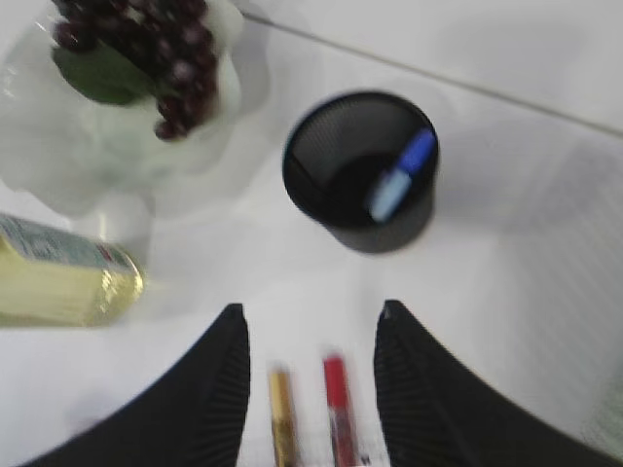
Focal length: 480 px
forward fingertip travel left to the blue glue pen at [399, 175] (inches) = 5.3
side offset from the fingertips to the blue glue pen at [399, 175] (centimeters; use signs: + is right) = 5.0
